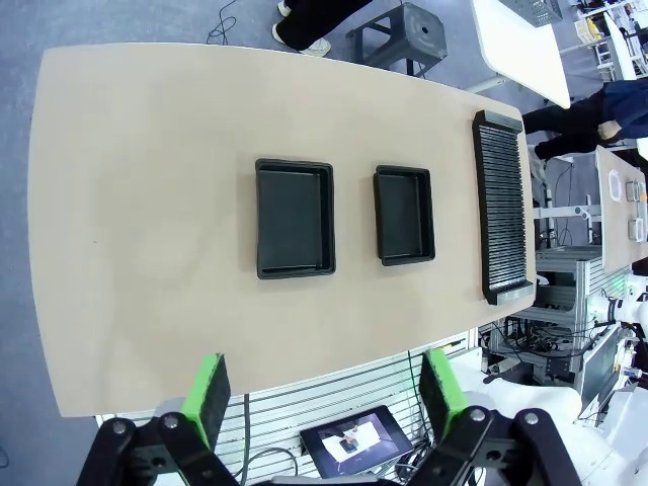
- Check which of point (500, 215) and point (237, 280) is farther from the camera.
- Point (500, 215).
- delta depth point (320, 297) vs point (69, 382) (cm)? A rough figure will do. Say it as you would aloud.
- Twenty centimetres.
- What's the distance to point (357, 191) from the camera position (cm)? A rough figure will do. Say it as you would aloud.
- Sixty-eight centimetres.
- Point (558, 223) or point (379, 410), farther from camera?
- Point (558, 223).
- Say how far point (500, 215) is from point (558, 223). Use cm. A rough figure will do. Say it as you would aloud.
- Two hundred thirty-four centimetres.
